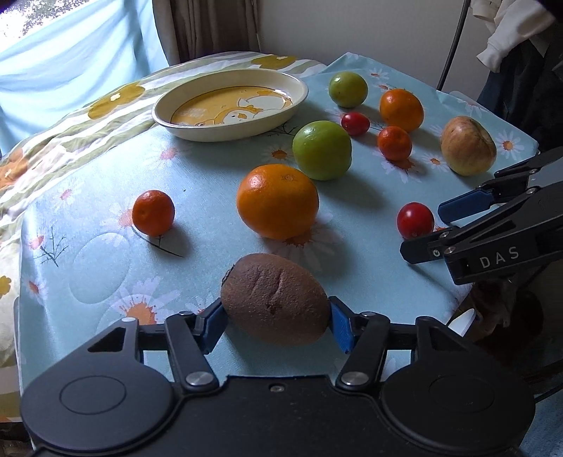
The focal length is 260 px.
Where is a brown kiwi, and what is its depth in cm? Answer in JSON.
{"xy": [276, 299], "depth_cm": 12.8}
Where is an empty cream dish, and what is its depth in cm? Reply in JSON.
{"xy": [231, 104], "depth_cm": 32.2}
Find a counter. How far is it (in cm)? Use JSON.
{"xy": [106, 267], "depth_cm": 18.5}
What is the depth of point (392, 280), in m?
0.175
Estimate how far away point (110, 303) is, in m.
0.167
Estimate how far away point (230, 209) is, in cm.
21.7
